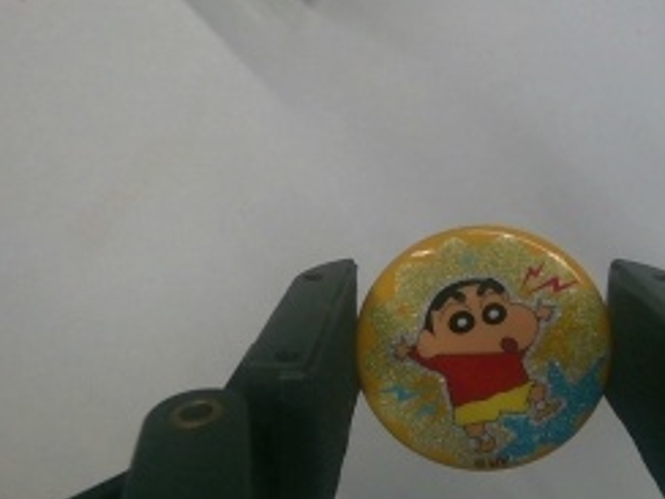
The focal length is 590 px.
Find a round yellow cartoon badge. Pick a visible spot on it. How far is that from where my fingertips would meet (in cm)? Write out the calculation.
Where the fingertips would meet: pixel (466, 301), depth ≈ 11.2 cm
Round yellow cartoon badge: pixel (481, 336), depth ≈ 8.3 cm
Ahead = object depth − fingertip depth = 8.3 − 11.2 = -2.9 cm
Right of the fingertips ≈ 0.0 cm
Down from the fingertips ≈ 0.3 cm
Total distance = √(ahead² + right² + down²) = √((-2.9)² + 0.0² + 0.3²) = 2.9 cm
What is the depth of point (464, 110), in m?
0.178
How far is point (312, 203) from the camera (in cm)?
17.1
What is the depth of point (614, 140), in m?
0.179
